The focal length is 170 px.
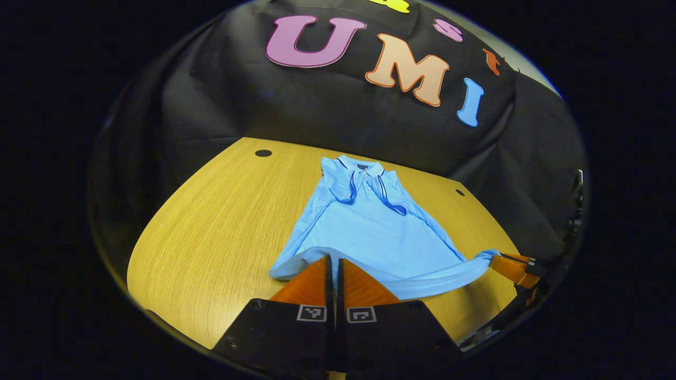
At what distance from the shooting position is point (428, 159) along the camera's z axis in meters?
0.642

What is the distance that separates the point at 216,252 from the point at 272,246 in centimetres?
8.9

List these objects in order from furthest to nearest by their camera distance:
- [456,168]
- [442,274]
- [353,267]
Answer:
[456,168]
[442,274]
[353,267]

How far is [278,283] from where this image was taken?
179 millimetres

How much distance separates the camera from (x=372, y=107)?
1.661ft

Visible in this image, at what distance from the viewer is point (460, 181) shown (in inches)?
30.01

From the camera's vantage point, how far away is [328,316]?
6.0 centimetres

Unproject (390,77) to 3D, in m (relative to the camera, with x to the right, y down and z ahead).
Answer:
(0.180, -0.463, 0.432)

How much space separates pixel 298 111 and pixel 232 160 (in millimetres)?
289

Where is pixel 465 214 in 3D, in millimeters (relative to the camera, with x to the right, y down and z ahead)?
(439, 74, 463)

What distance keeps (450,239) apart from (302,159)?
1.582ft

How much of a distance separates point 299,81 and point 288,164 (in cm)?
33.6

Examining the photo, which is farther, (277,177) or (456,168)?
(456,168)

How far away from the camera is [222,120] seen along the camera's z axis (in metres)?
0.462

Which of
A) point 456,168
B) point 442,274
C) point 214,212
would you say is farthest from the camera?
point 456,168

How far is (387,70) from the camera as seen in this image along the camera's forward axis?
41.3 cm

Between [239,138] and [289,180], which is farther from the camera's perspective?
[239,138]

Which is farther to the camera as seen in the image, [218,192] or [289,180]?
[289,180]

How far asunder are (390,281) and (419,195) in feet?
1.164

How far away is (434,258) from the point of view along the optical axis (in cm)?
26.7

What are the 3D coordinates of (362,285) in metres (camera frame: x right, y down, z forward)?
(0.016, 0.069, 0.098)

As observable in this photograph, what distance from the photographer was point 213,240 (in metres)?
0.196

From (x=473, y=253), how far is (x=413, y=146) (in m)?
0.491
